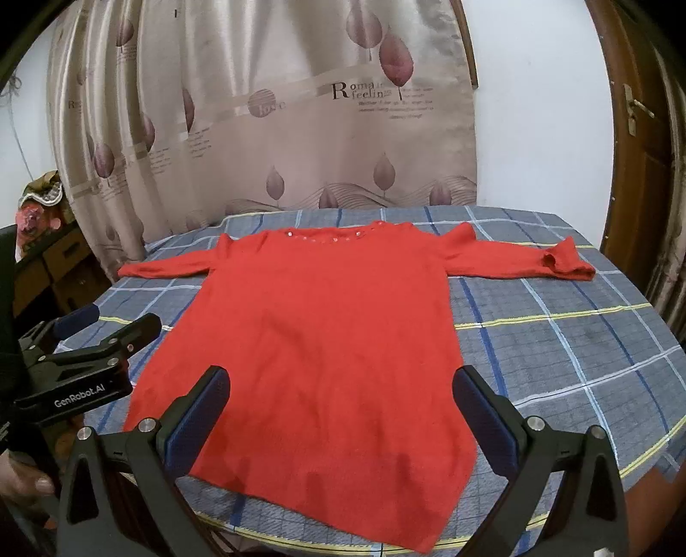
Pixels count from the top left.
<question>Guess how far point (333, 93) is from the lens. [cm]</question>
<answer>46.6</answer>
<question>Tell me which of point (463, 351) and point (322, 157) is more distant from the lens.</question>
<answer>point (322, 157)</answer>
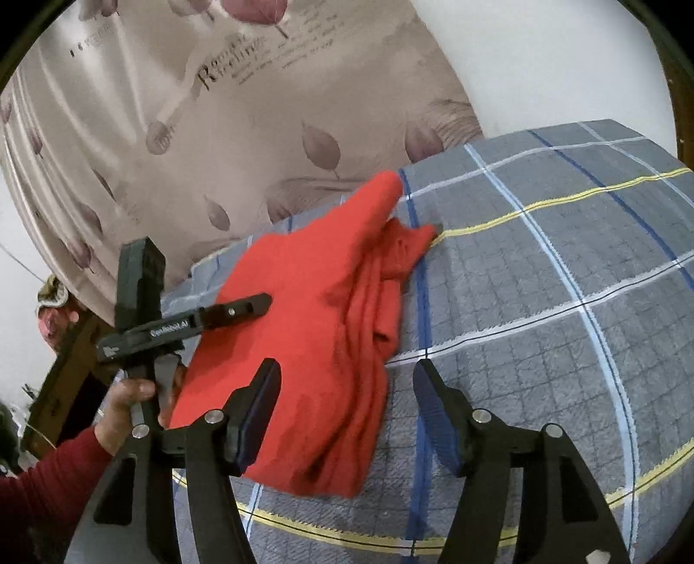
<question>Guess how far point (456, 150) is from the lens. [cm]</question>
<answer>31.4</answer>
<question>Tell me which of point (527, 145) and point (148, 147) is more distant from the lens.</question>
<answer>point (148, 147)</answer>
